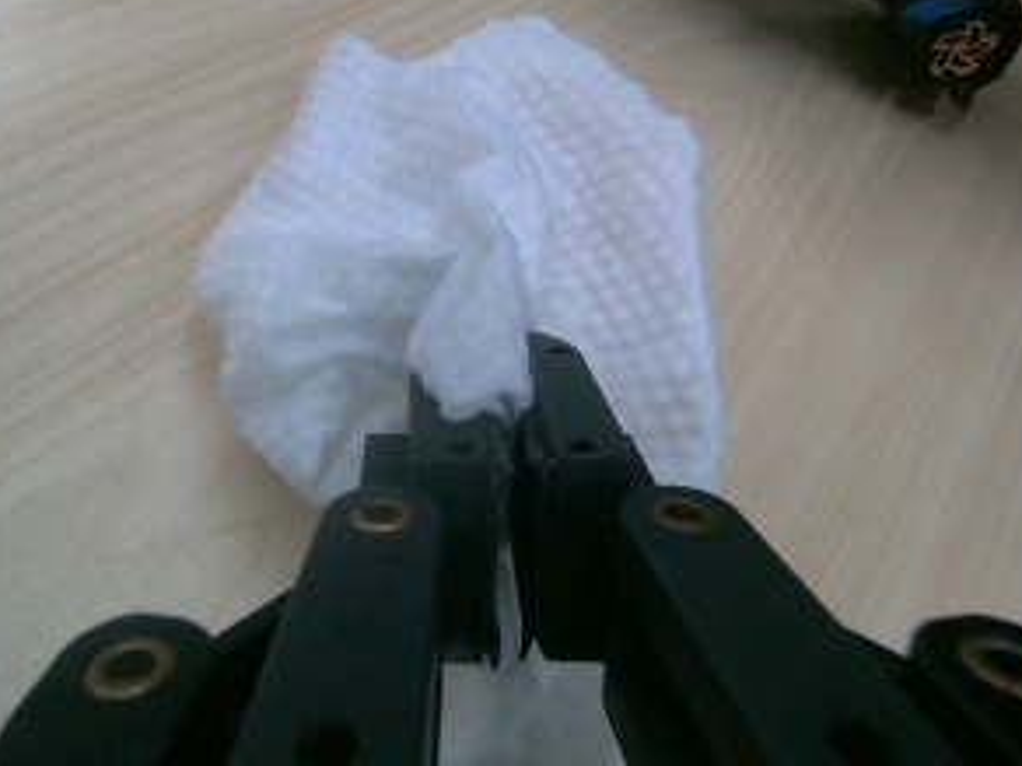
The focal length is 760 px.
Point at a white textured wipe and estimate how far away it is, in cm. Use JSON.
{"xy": [463, 211], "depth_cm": 11.3}
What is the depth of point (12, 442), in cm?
11.4
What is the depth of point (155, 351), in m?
0.128
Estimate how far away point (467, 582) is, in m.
0.080
